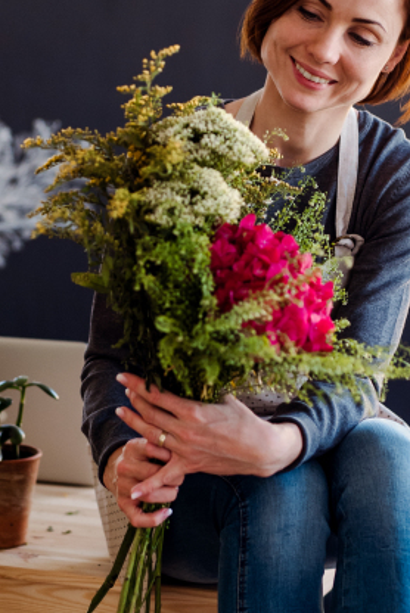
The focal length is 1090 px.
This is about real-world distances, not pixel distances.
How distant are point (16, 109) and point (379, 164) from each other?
1.85 meters

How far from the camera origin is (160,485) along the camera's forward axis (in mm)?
1302

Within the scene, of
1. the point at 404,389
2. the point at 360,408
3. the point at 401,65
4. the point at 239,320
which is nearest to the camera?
the point at 239,320

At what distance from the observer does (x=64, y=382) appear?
191 cm

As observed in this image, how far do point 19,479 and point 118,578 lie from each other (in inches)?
8.5

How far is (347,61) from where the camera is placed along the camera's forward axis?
1563 millimetres

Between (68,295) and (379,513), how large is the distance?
2.10 meters

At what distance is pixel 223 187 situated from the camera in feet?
3.93

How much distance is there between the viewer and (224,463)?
126cm

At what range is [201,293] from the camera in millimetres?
1184

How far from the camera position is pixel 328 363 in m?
1.15

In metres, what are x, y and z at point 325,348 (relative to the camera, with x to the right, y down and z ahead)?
(0.13, 0.05, 1.20)

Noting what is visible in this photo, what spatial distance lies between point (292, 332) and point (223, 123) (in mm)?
261

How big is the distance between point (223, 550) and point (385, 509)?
0.20 m

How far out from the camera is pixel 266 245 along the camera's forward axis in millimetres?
1160

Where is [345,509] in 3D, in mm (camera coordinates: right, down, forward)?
(166, 239, 1270)

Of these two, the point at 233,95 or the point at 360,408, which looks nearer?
the point at 360,408

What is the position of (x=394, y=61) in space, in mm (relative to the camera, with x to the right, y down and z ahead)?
(290, -374, 1672)

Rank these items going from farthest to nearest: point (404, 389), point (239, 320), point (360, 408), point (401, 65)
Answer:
1. point (404, 389)
2. point (401, 65)
3. point (360, 408)
4. point (239, 320)

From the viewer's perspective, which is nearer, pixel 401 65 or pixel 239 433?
pixel 239 433

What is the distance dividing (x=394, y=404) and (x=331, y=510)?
1590 millimetres

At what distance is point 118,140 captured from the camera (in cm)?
129

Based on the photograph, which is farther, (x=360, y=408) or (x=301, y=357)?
(x=360, y=408)
